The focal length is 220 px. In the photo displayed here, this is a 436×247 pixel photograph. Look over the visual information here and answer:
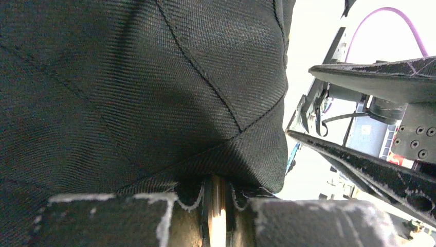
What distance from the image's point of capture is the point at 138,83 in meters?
0.075

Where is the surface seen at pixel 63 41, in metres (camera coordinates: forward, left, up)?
(0.066, 0.048, 0.025)

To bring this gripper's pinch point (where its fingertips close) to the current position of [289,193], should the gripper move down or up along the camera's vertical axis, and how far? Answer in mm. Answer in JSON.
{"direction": "down", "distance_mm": 108}

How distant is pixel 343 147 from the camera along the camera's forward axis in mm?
136

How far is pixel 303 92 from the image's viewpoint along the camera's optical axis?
0.327m

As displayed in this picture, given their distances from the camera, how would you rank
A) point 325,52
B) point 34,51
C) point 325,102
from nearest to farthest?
point 34,51 → point 325,52 → point 325,102

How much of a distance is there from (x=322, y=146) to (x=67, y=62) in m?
0.140

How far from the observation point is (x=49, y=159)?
7.5 cm

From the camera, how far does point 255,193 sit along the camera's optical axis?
76 mm

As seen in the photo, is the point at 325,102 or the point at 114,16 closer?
the point at 114,16

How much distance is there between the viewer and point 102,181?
0.082 m

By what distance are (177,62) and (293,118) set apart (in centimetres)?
27.1

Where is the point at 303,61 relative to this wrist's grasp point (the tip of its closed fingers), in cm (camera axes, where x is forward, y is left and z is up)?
(14.7, -11.3, 10.2)

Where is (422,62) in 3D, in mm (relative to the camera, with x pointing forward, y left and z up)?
(119, -108, 33)

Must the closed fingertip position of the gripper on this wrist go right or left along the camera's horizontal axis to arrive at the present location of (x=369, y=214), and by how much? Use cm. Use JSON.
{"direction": "right", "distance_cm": 2.3}

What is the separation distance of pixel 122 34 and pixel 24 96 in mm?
35

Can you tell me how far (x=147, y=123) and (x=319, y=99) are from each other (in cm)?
35.7

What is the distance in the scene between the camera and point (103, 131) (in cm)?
7.5

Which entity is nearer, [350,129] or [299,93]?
[299,93]

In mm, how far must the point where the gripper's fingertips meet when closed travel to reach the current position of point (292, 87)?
178

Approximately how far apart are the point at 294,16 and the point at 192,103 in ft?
0.685

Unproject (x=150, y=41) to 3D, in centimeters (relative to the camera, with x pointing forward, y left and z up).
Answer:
(7.4, 2.4, 2.8)

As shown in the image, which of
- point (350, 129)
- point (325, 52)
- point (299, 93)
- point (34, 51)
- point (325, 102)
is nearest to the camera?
point (34, 51)

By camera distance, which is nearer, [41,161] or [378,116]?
[41,161]

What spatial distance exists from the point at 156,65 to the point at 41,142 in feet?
0.151

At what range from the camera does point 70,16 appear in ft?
0.216

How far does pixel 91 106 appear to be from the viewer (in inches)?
2.86
